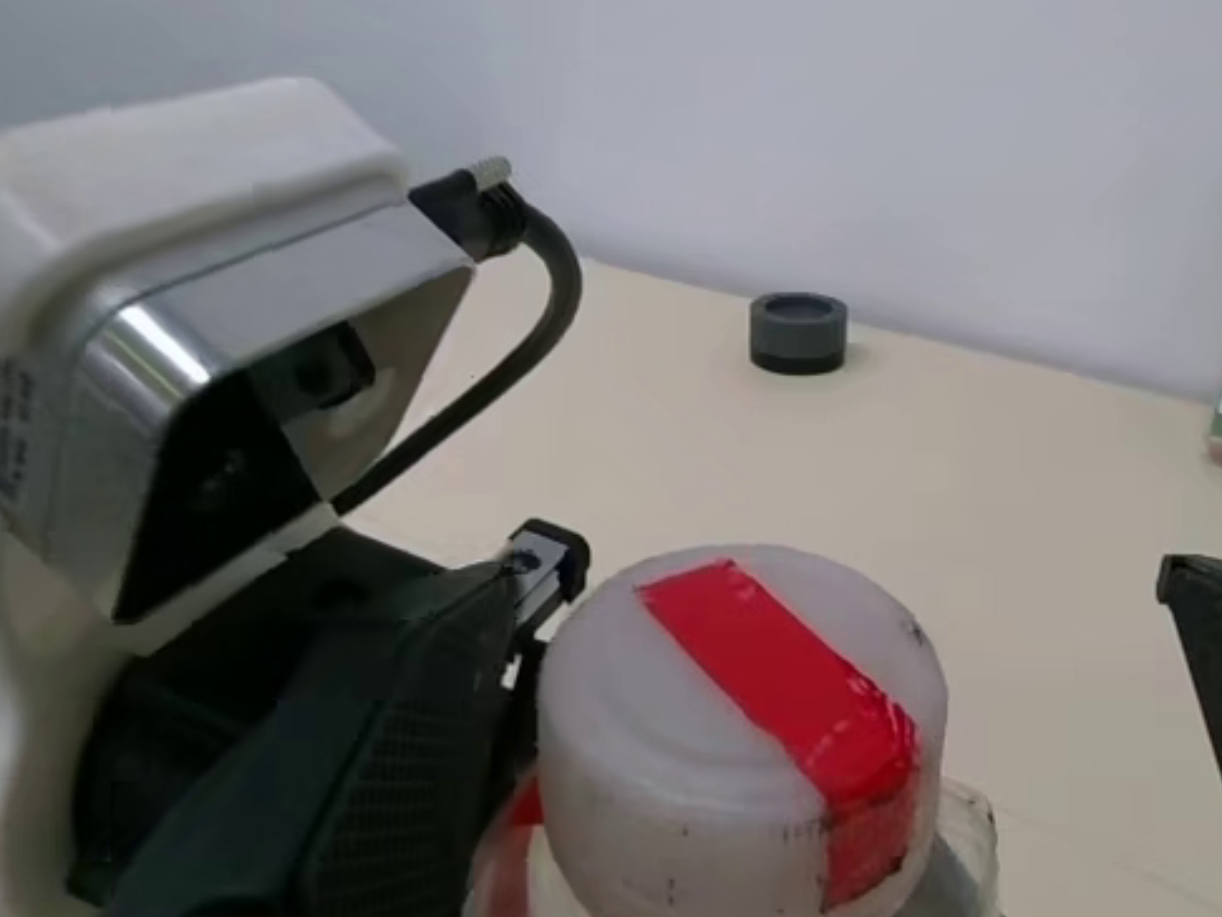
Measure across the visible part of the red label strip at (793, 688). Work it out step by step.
Real span: about 3.2 cm
Edges: (719, 563), (898, 864)
Apparent span = sqrt((898 - 719)^2 + (864 - 563)^2) = 350 px
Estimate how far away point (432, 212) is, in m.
0.123
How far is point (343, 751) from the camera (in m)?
0.065
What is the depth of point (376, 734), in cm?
6.7
